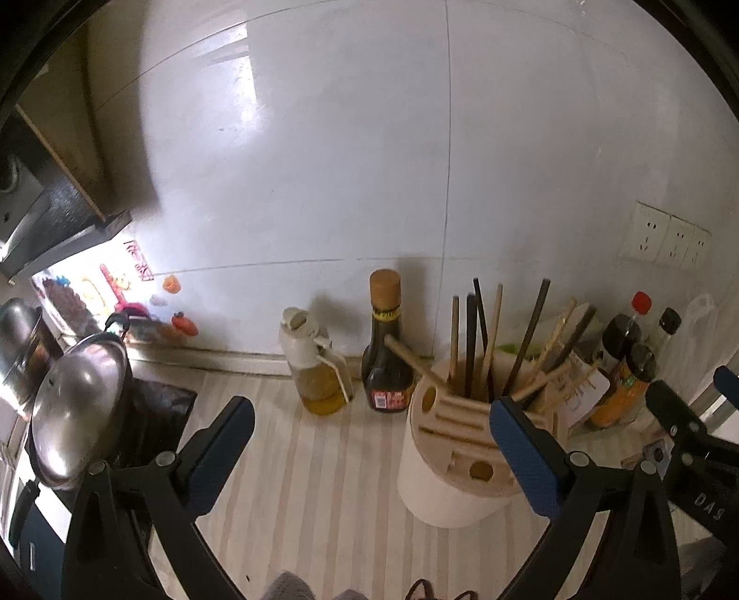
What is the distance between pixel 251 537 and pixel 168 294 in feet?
1.300

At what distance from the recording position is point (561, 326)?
0.635 feet

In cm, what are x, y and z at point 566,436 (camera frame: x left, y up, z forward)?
(-16.6, -11.2, 17.7)

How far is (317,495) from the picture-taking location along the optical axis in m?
0.321

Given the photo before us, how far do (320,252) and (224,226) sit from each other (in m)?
0.126

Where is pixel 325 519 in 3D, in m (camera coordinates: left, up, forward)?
(0.059, -0.289, 0.293)

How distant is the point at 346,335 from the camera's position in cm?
41.8

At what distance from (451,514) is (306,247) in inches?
13.04

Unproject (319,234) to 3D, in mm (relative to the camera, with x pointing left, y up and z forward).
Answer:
(56, 74, 312)

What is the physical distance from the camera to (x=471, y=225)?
0.950 ft

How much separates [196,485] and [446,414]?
19.1 centimetres

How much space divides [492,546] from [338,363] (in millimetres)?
325

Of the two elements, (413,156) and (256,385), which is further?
(256,385)

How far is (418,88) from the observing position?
7.93 inches

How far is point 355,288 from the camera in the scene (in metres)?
0.359

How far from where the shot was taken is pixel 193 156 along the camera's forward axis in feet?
0.807

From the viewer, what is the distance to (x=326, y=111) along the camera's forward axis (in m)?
0.222

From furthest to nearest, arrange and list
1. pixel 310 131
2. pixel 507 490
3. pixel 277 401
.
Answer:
pixel 277 401 → pixel 310 131 → pixel 507 490

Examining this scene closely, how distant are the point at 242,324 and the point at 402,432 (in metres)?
0.298

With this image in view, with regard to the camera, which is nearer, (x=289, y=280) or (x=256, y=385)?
(x=289, y=280)

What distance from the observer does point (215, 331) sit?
17.38 inches

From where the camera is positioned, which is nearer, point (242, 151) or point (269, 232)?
point (242, 151)

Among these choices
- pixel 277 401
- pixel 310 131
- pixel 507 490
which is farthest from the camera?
pixel 277 401
